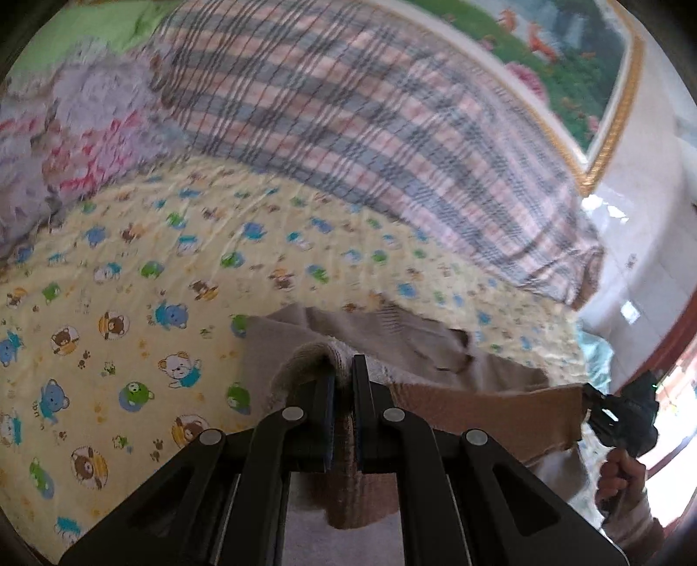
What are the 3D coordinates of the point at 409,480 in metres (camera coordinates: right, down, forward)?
(0.015, 0.045, 0.050)

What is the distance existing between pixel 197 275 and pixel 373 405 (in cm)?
24.2

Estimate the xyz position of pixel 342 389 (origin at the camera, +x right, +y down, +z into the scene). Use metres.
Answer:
(-0.001, 0.040, 0.103)

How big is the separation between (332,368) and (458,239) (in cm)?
53.3

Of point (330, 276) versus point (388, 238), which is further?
point (388, 238)

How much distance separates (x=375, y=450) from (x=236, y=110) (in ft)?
1.621

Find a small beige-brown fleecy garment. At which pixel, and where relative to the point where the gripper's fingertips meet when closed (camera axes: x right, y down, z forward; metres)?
[418,348], offset (0.094, 0.040, 0.192)

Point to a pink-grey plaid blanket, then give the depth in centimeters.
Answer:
(370, 113), 39.3 centimeters

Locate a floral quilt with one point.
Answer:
(74,131)

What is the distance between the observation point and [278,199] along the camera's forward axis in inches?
15.74

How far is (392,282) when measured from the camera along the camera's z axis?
1.302 feet

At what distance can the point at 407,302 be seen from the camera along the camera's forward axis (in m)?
0.388

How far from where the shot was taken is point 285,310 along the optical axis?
0.852ft

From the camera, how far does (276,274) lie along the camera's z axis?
30.7cm

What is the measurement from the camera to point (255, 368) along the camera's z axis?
20.4 centimetres

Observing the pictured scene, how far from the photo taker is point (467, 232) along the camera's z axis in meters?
0.541

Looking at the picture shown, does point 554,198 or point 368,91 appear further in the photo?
point 554,198

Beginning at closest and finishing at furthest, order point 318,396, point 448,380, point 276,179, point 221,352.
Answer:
point 318,396
point 221,352
point 448,380
point 276,179

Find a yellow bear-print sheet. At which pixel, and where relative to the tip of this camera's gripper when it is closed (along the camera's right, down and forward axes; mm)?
(131, 270), offset (-218, -54, 83)

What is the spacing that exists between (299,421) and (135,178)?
422mm

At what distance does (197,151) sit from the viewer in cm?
39.0
